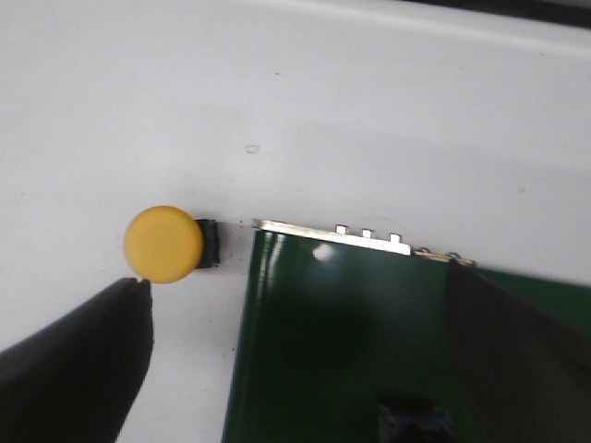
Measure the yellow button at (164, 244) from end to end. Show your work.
Real size ≈ 3.8 cm
Edges: (125, 244), (202, 244)
Size in the image = 202 − 125 = 77 px
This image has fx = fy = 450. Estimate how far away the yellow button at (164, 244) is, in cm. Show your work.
Distance from the camera = focal length × real size / size in the image = 450 × 3.8 / 77 = 22.2 cm
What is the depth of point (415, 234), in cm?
29.9
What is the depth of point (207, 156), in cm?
30.2
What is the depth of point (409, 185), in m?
0.302
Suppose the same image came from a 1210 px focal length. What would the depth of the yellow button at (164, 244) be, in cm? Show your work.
Distance from the camera = focal length × real size / size in the image = 1210 × 3.8 / 77 = 59.7 cm
